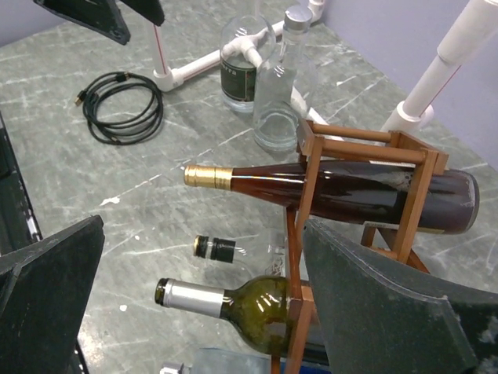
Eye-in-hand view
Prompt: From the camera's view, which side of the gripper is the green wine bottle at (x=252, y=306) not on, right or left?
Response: Left.

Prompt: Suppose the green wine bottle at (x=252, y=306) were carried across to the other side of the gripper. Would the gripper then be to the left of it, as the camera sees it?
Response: No.

